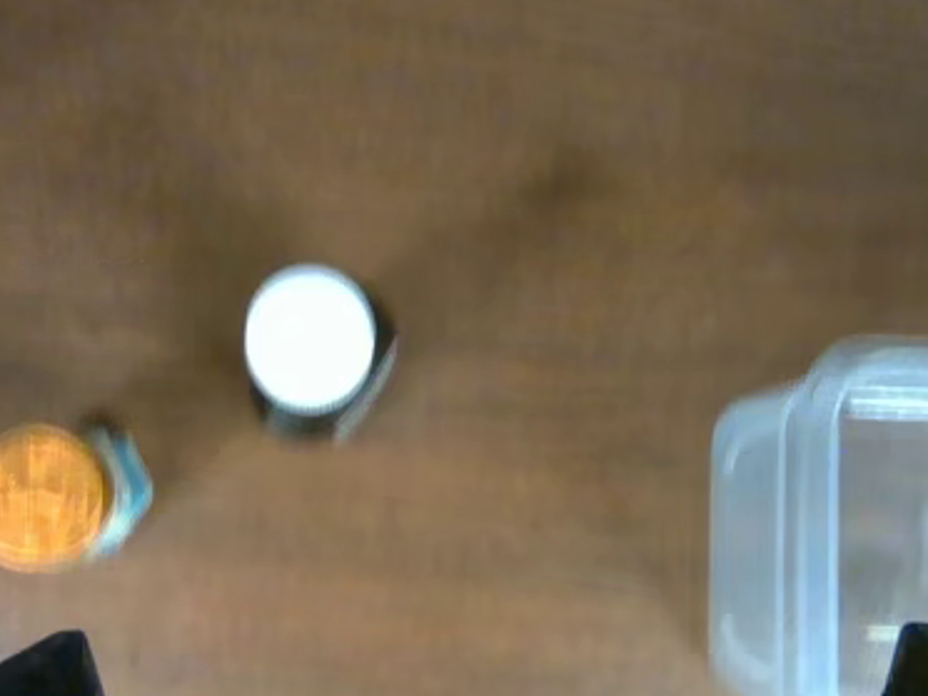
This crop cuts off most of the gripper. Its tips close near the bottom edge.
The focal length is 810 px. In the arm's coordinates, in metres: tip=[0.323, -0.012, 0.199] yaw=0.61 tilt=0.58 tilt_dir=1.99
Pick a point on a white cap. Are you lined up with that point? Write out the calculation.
White cap: at (308, 323)
Going straight down, the gripper lands at: (427, 536)
Gap right in the image ~ -0.034 m
Gap up in the image ~ 0.058 m
Image right, in the arm's axes = (cos(yaw), sin(yaw)) = (cos(0.61), sin(0.61)) = (0.820, 0.573)
Image up, in the arm's axes = (-sin(yaw), cos(yaw)) = (-0.573, 0.820)
Move = gap right * image right + gap up * image up = -0.034 * (0.820, 0.573) + 0.058 * (-0.573, 0.820) = (-0.061, 0.028) m
Goal = tip + move = (0.323, -0.012) + (-0.061, 0.028) = (0.262, 0.016) m
Length of the move = sqrt((-0.061)**2 + 0.028**2) = 0.067 m
Lined up (within 0.02 m)? 0.067 >= 0.02, so no
